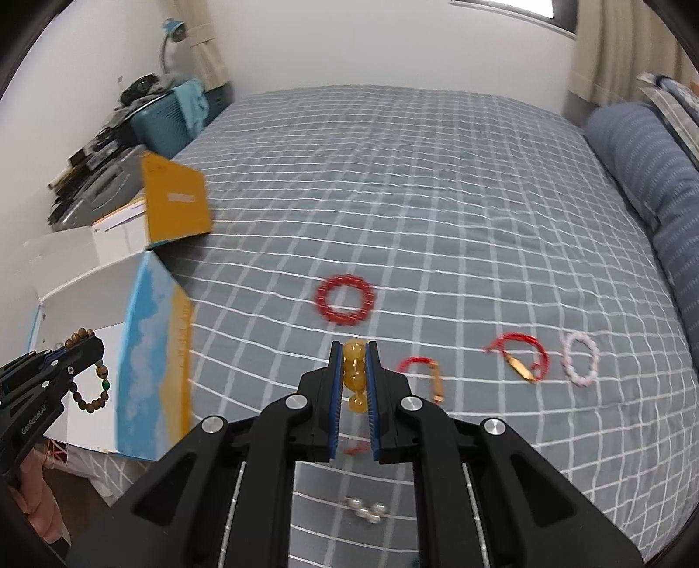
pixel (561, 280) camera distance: 32.1 cm
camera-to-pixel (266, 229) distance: 43.2 cm
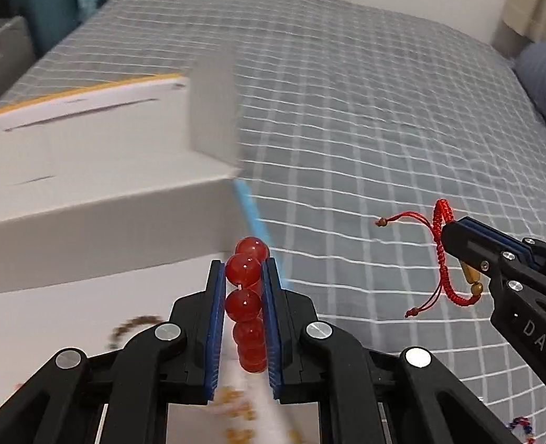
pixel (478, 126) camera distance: 64.1 cm
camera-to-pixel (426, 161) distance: 52.0 cm
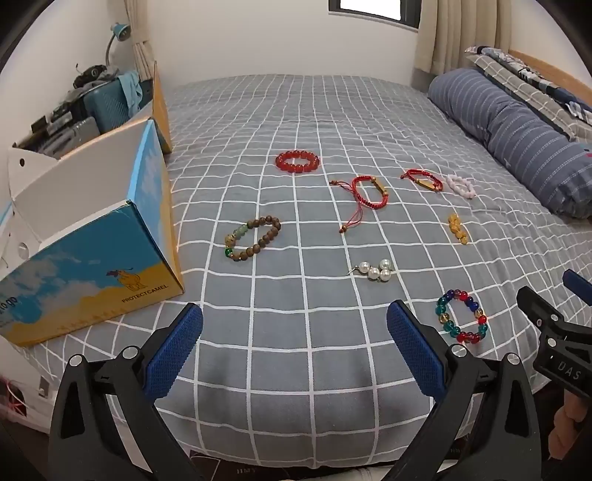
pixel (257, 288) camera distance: 21.0 cm
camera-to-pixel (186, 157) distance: 40.9 cm
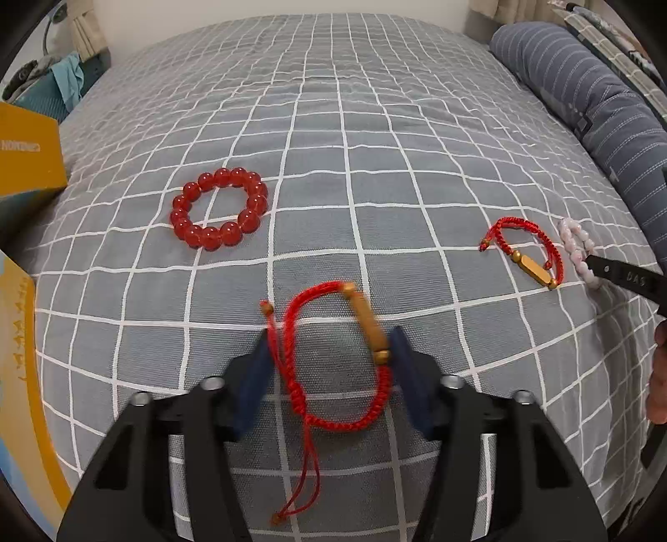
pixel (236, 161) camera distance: 18.5 cm
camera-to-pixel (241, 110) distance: 24.0 cm
